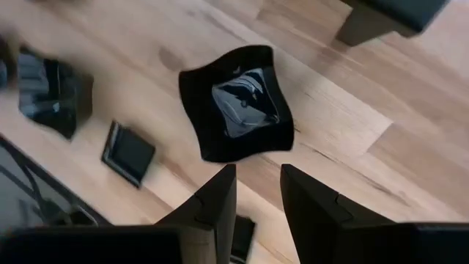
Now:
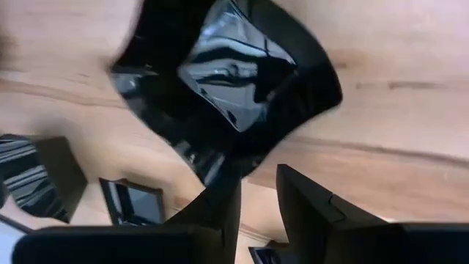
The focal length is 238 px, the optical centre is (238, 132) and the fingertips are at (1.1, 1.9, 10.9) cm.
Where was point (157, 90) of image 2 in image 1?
[195, 93]
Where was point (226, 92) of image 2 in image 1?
[232, 112]
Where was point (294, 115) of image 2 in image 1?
[265, 143]
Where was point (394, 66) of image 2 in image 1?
[319, 142]
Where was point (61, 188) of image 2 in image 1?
[78, 113]
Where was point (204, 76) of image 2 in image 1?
[224, 97]
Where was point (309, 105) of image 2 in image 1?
[275, 142]
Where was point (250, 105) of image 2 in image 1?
[242, 125]
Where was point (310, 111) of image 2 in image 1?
[275, 145]
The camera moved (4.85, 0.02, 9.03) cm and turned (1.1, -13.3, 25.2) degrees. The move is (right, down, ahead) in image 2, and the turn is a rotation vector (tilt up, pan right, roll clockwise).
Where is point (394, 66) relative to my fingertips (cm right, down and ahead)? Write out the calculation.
Same point in image 1: (319, 142)
Lens distortion: small, but the shift is too small to rely on once the turn is undone
Depth by eye: about 10.7 cm
Right of the camera = (x - centre x) * depth / focal length = (394 - 238) * 10.7 / 238 = 7.0 cm
Down from the camera = (y - centre y) * depth / focal length = (66 - 132) * 10.7 / 238 = -3.0 cm
Offset = (right, down, depth) - fingertips = (7.0, -3.0, 10.7) - (1.1, 1.9, 10.9) = (5.9, -4.9, -0.2) cm
Between the fingers? no
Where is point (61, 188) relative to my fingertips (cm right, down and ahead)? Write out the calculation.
Same point in image 1: (78, 113)
Lens distortion: small
Without the rotation = (78, 113) rotated by (-1.1, 13.3, -25.2) degrees = (154, 170)
Shift in x = 154 - 61 = 93 px
Pixels from centre = 154 - 238 = -84 px
Depth = (focal length * move right - pixels from centre * move ahead) / shift = (238 * 4.85 - (-84) * 9.03) / 93 = (1154.3 - (-758.52)) / 93 = 1912.82 / 93 = 20.6 cm
Right of the camera: about -15.6 cm
Down from the camera: about 4.9 cm
Offset = (right, down, depth) - fingertips = (-15.6, 4.9, 20.6) - (1.1, 1.9, 10.9) = (-16.7, 3.0, 9.7) cm
Between the fingers? no
